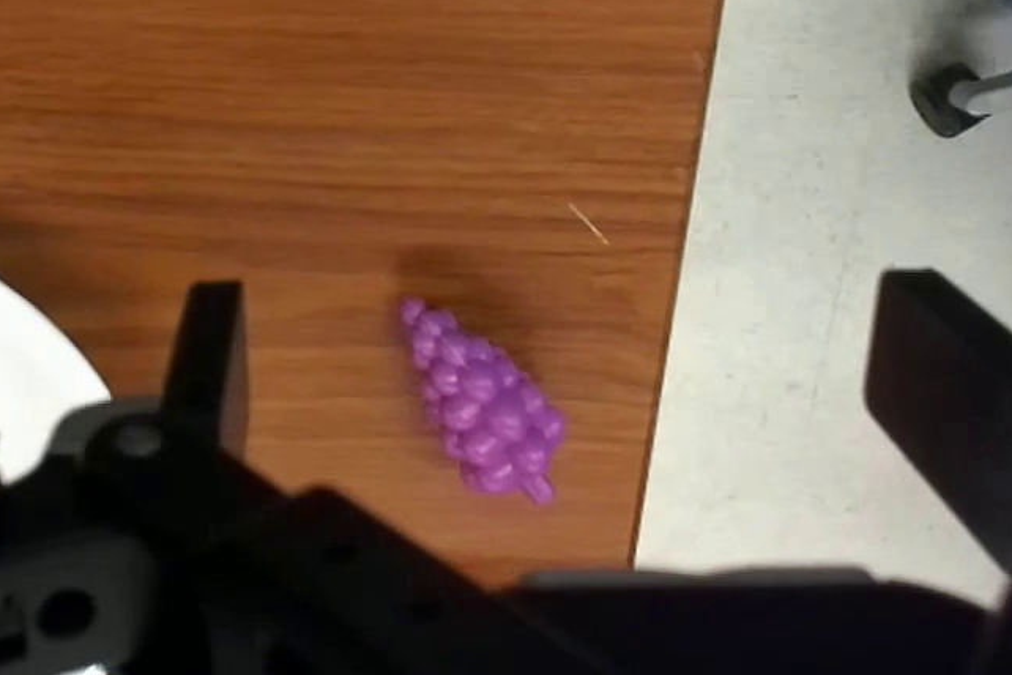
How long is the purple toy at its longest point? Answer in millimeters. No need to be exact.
approx. 83 mm
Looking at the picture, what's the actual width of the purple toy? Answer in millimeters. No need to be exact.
approx. 36 mm
